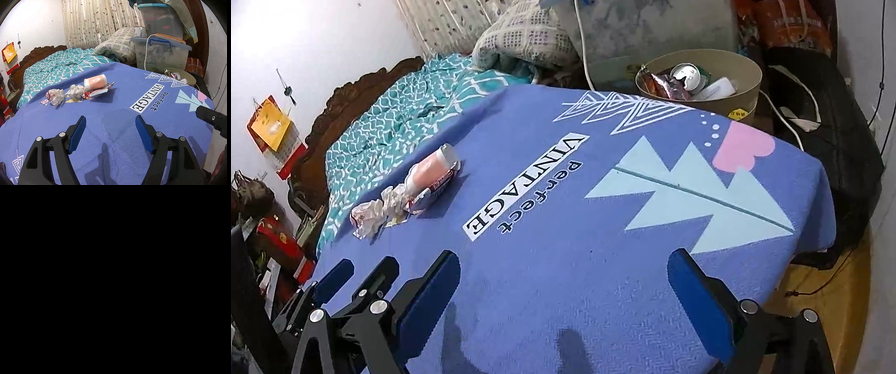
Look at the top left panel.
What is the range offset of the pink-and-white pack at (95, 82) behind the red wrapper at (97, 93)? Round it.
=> 5 cm.
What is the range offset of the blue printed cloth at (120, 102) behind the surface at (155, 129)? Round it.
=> 9 cm.
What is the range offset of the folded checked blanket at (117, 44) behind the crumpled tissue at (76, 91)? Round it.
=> 36 cm.
